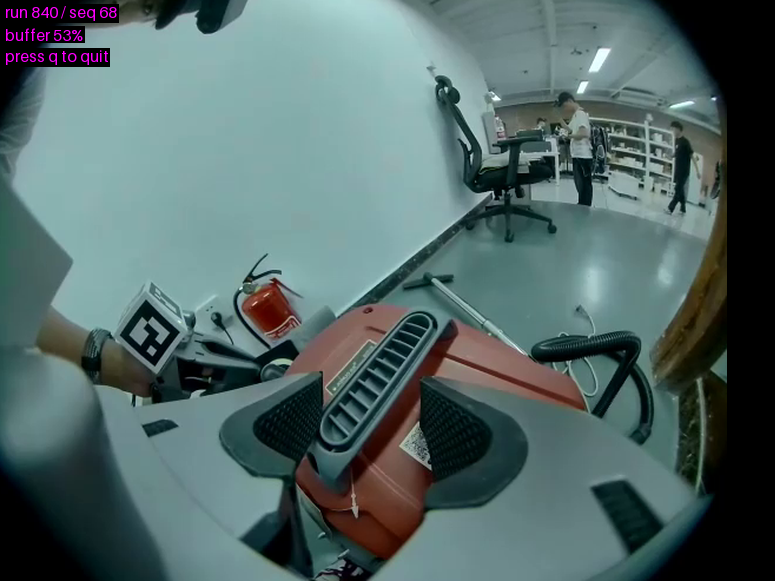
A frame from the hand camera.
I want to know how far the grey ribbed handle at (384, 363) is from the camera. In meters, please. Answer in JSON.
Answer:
{"value_m": 0.102}
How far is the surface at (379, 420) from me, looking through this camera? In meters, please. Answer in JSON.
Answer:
{"value_m": 0.085}
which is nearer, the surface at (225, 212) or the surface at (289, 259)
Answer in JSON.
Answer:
{"value": "surface at (225, 212)"}
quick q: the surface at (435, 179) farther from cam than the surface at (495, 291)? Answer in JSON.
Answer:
{"value": true}
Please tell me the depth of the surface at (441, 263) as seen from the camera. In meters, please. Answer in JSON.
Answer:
{"value_m": 1.019}
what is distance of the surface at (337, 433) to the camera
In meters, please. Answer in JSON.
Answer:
{"value_m": 0.084}
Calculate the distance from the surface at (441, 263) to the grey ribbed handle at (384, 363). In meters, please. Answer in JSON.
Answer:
{"value_m": 1.048}
